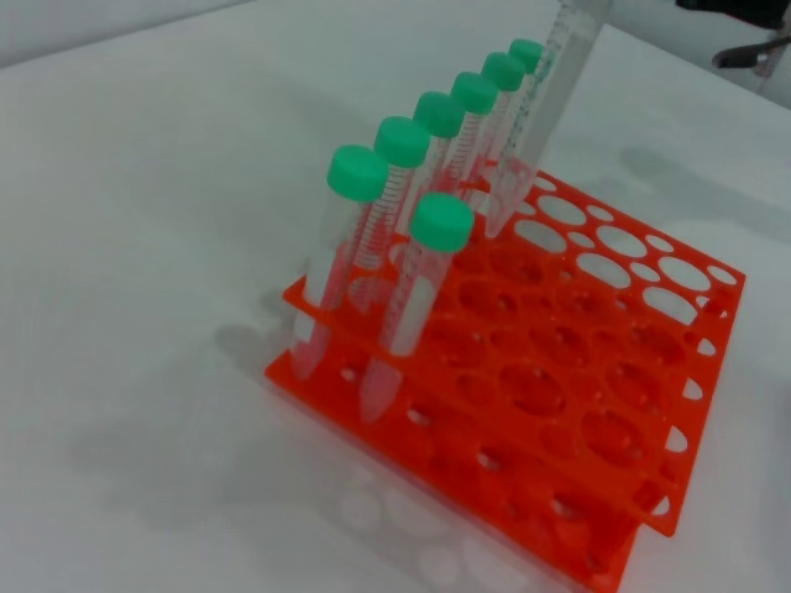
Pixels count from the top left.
the cap seen at (443, 221) - width - 2.0 centimetres.
